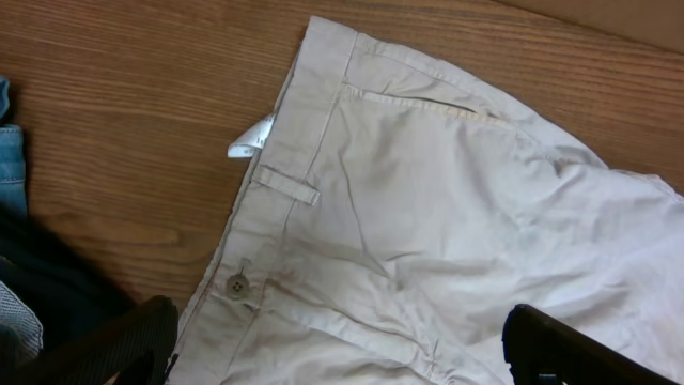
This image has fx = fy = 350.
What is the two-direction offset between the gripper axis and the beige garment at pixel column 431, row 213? Go 77 mm right and 78 mm down.
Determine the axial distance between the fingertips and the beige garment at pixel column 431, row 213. Around 196 mm forward.
